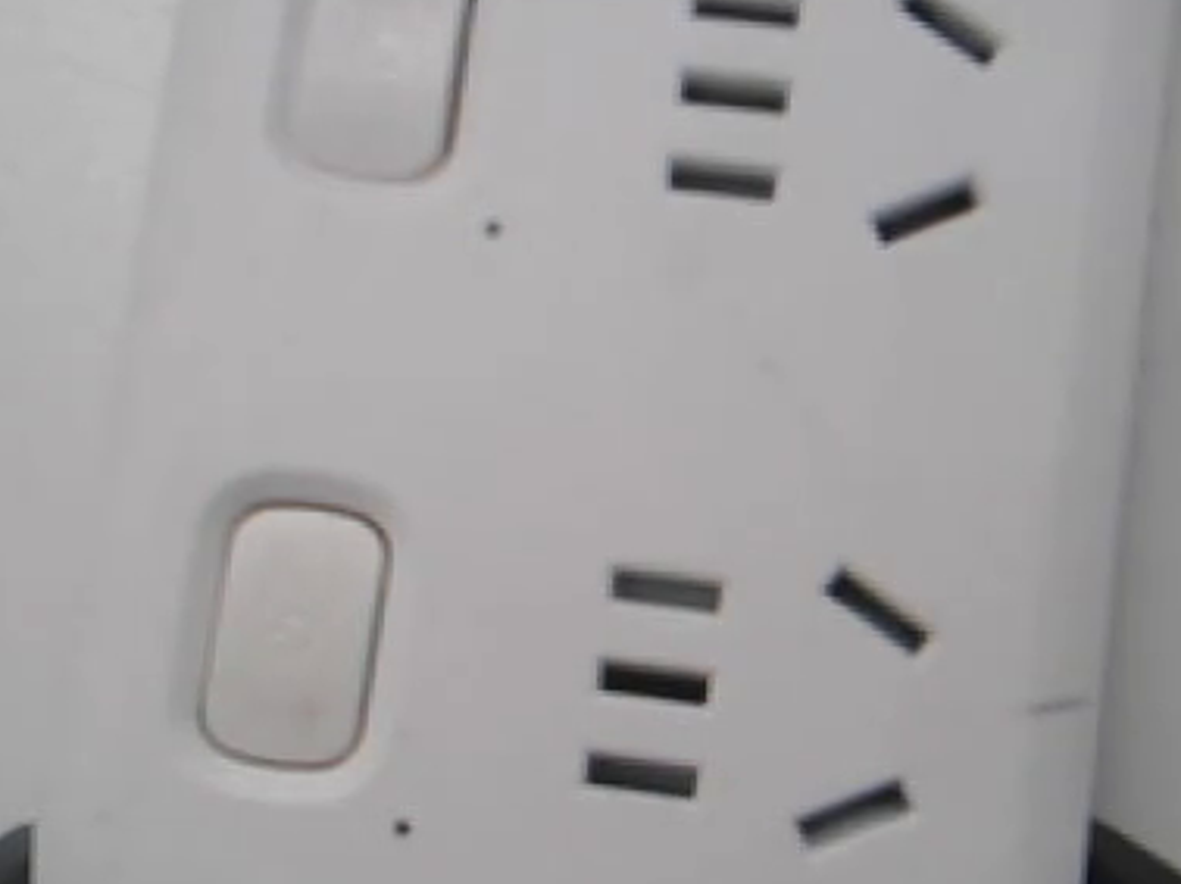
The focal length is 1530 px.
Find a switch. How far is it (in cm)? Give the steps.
Location: (307, 566)
Edge pixels: (274, 764), (313, 508)
Size in pixels = √((313 - 274)² + (764 - 508)²) = 259 px
Actual size ≈ 1.7 cm
Depth = focal length × actual size / size in pixels = 1530 × 1.7 / 259 = 10.0 cm
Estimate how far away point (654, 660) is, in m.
0.098
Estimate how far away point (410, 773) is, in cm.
9.8
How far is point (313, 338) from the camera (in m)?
0.103
